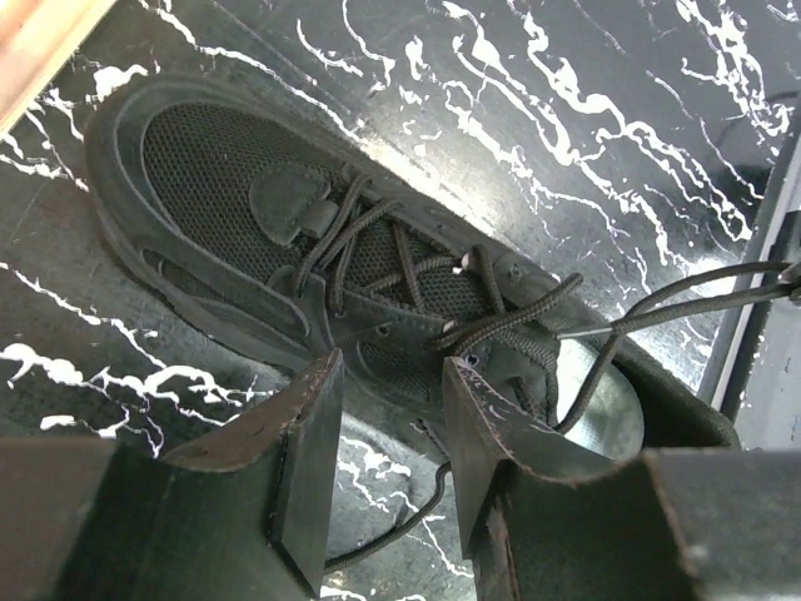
How far across, left or right, is the shoe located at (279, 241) from the jaws?
[a] 4 cm to the right
[b] 4 cm to the left

b

From the tips of the fingers, how far forward along the approach axis is the shoe?
[a] 5 cm
[b] 3 cm

b

